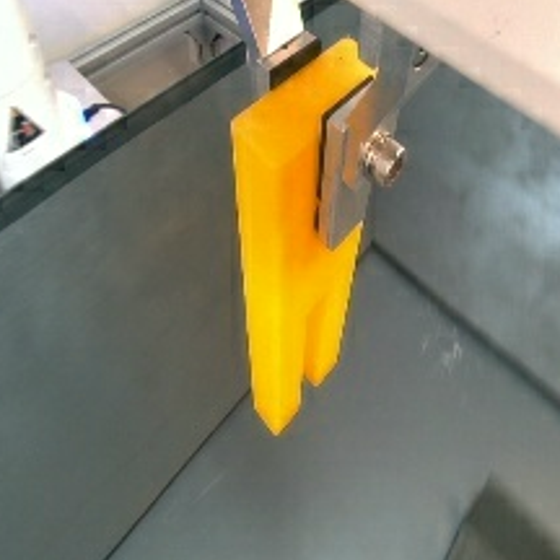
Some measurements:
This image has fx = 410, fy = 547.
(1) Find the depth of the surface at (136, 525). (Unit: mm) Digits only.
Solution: 356
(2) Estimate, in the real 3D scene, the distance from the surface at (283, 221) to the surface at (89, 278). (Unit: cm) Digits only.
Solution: 25.1
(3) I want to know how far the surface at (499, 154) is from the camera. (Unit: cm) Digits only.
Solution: 43.4
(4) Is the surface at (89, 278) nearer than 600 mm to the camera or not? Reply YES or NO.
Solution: YES
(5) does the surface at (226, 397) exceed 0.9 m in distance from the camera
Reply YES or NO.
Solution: NO
